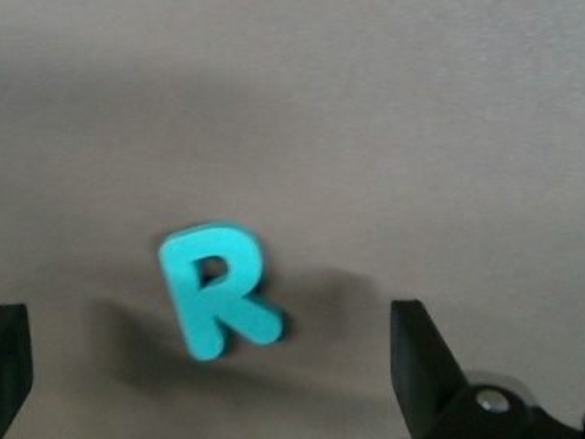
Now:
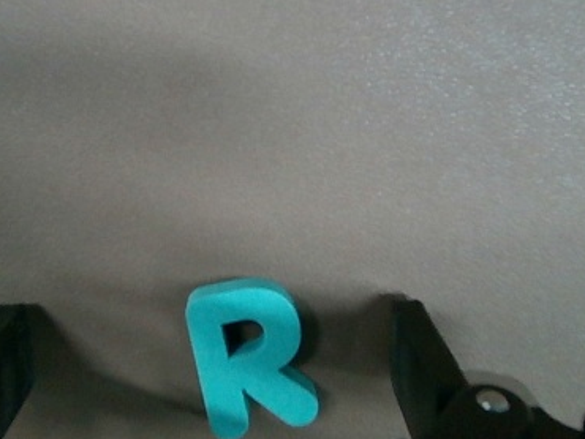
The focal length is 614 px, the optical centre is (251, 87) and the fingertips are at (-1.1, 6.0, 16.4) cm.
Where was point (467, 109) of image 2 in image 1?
[392, 59]
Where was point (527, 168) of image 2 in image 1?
[450, 106]
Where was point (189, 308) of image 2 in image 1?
[162, 249]
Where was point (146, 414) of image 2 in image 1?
[138, 348]
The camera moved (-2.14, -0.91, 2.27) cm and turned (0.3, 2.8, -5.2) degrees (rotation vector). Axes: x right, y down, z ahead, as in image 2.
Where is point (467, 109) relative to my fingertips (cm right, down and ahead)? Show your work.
In image 1: (392, 59)
Lens distortion: small
With the camera's turn undone = (392, 59) rotated by (-0.3, -2.8, 5.2) degrees = (363, 74)
Parallax in x = 363 − 467 = -104 px
Pixels from centre = 363 − 251 = 112 px
Depth = (focal length × move right − pixels from centre × move ahead) ÷ parallax = (614 × (-2.14) − 112 × 2.27) ÷ (-104) = (-1313.96 − 254.24) ÷ (-104) = -1568.2 ÷ (-104) = 15.1 cm
Right of the camera = (x − centre x) × depth ÷ focal length = (467 − 251) × 15.1 ÷ 614 = 5.3 cm
Down from the camera = (y − centre y) × depth ÷ focal length = (109 − 87) × 15.1 ÷ 614 = 0.5 cm
From the fingertips = (right, down, depth) − fingertips = (5.3, 0.5, 15.1) − (-1.1, 6.0, 16.4) = (6.4, -5.5, -1.3) cm
If I closed now, would that point be between the fingertips? no
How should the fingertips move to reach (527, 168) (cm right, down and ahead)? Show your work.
In image 1: (450, 106)
Lens distortion: small
With the camera's turn undone = (450, 106) rotated by (-0.3, -2.8, 5.2) degrees = (415, 125)
Parallax in x = 415 − 527 = -112 px
Pixels from centre = 415 − 251 = 164 px
Depth = (focal length × move right − pixels from centre × move ahead) ÷ parallax = (614 × (-2.14) − 164 × 2.27) ÷ (-112) = (-1313.96 − 372.28) ÷ (-112) = -1686.24 ÷ (-112) = 15.1 cm
Right of the camera = (x − centre x) × depth ÷ focal length = (527 − 251) × 15.1 ÷ 614 = 6.8 cm
Down from the camera = (y − centre y) × depth ÷ focal length = (168 − 87) × 15.1 ÷ 614 = 2.0 cm
From the fingertips = (right, down, depth) − fingertips = (6.8, 2.0, 15.1) − (-1.1, 6.0, 16.4) = (7.9, -4.0, -1.3) cm
If I closed now, would that point be between the fingertips? no
